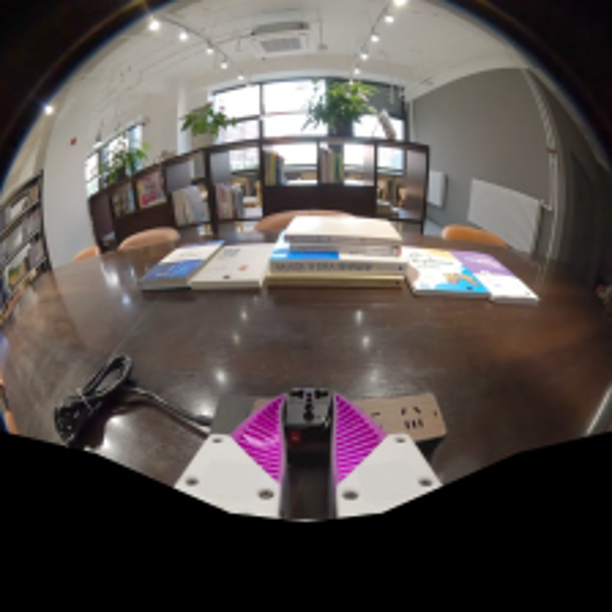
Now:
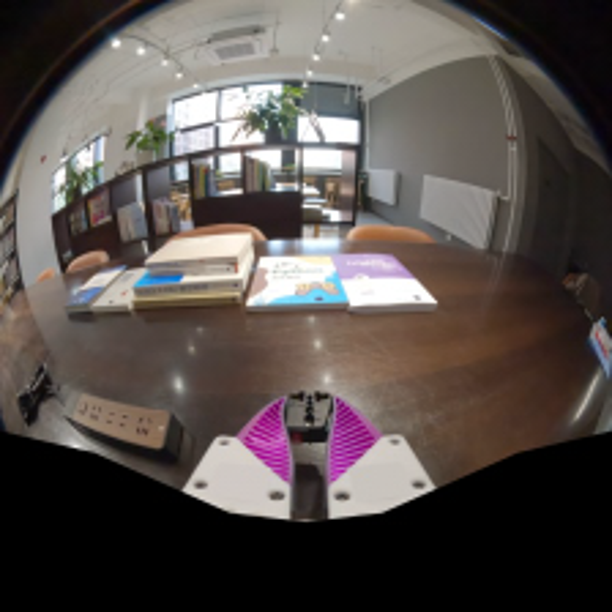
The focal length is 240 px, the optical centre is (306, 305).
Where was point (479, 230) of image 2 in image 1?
[525, 236]
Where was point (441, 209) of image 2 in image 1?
[489, 213]
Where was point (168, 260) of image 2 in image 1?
[318, 235]
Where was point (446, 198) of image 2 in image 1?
[494, 203]
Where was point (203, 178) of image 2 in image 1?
[274, 166]
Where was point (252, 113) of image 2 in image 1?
[320, 105]
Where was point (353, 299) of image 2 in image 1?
[491, 290]
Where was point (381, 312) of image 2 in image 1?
[509, 303]
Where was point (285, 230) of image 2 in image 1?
hidden
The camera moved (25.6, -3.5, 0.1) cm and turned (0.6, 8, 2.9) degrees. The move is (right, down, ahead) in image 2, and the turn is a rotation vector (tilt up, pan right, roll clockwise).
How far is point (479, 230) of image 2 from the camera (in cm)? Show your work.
In image 1: (525, 236)
Lens distortion: too large to triangulate
Depth by eye ≈ 207.1 cm
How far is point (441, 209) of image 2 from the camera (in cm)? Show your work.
In image 1: (489, 213)
Lens distortion: too large to triangulate
Depth by eye ≈ 273.9 cm
